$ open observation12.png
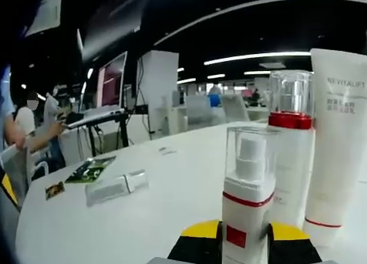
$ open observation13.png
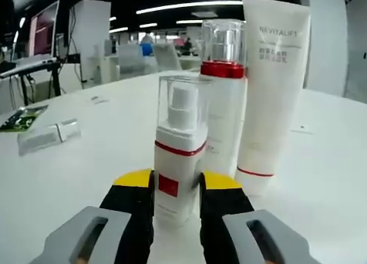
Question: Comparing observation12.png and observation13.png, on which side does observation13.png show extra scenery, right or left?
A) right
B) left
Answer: A) right

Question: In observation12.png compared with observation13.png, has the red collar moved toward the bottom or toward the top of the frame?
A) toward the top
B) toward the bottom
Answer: B) toward the bottom

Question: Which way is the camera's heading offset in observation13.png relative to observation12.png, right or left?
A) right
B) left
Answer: A) right

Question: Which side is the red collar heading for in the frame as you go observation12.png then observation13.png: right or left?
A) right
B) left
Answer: B) left

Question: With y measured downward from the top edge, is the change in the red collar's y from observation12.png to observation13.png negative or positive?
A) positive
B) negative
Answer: B) negative

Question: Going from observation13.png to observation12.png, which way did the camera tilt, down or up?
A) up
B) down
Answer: A) up

